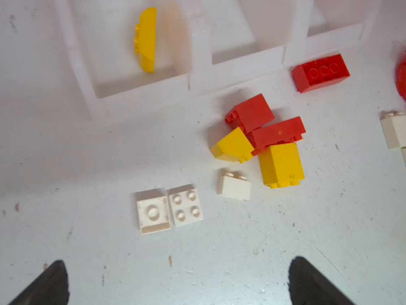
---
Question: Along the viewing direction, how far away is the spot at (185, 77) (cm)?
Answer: 25.1 cm

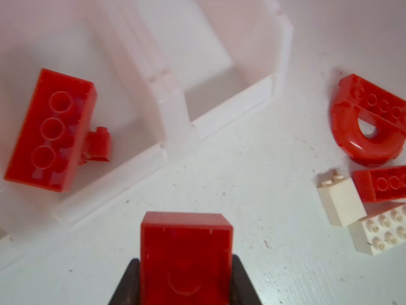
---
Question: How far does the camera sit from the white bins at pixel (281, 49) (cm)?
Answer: 21.4 cm

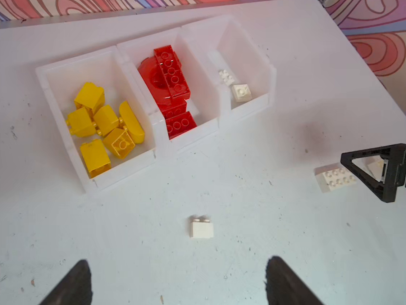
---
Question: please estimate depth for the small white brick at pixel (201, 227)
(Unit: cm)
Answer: 36.6 cm

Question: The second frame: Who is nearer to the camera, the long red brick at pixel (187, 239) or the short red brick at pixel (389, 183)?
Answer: The long red brick

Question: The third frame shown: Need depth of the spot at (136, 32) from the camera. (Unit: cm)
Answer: 48.1 cm

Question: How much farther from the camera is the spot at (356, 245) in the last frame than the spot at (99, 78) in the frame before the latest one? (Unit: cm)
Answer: 22.9 cm

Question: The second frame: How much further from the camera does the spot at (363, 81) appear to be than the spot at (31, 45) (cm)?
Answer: 8.1 cm

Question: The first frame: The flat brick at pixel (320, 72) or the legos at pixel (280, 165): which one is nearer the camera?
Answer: The legos

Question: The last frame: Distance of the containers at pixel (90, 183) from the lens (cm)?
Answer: 30.7 cm

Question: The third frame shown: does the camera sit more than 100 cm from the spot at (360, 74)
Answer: No

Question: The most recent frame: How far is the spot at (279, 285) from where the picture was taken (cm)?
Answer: 8.9 cm

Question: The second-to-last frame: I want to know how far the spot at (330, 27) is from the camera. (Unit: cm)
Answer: 32.1 cm

